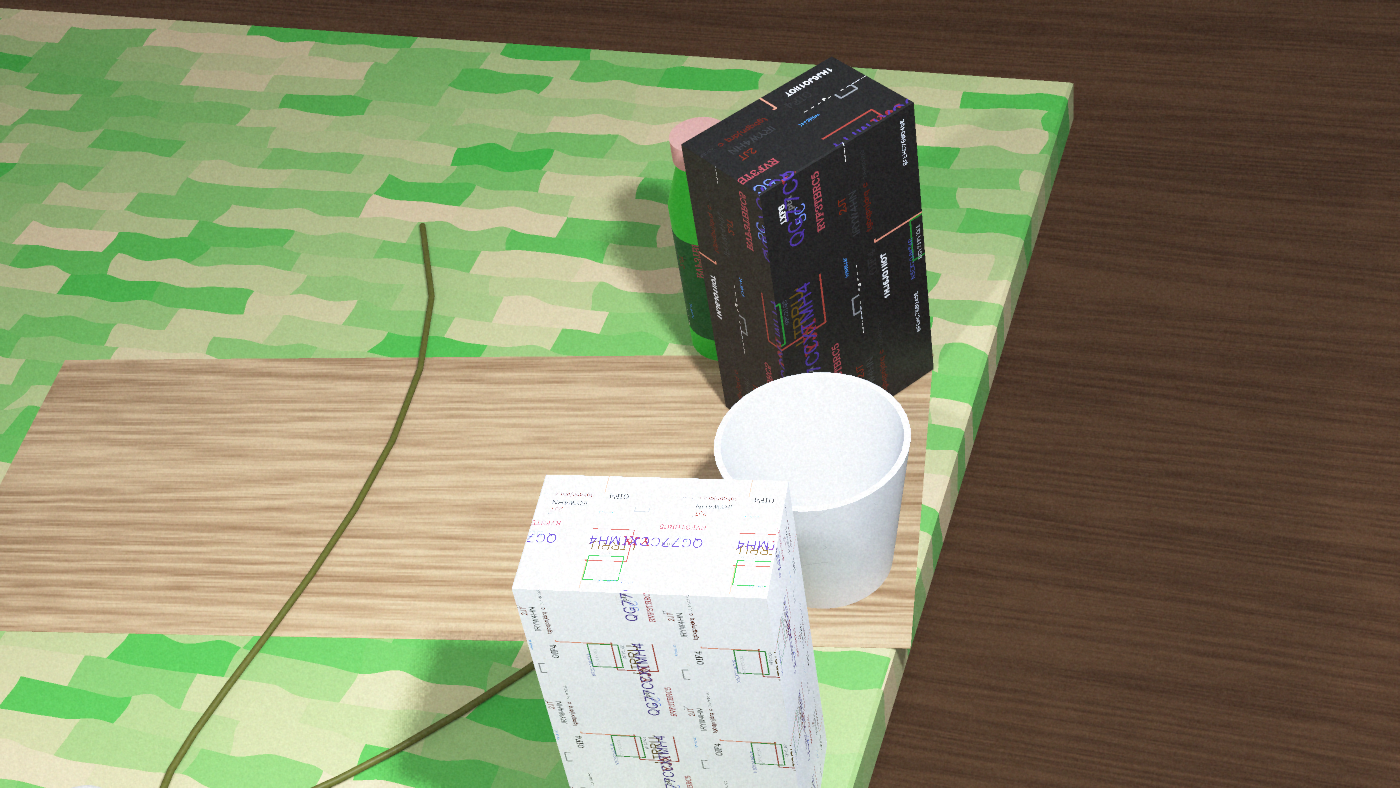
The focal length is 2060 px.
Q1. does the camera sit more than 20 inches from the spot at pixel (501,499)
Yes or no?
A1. yes

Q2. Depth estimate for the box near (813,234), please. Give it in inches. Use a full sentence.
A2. The z-distance from the camera to the box near (813,234) is 38 inches.

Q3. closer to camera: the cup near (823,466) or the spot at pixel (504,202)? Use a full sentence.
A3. Checking the cup near (823,466) against the spot at pixel (504,202), the one with less depth is the cup near (823,466).

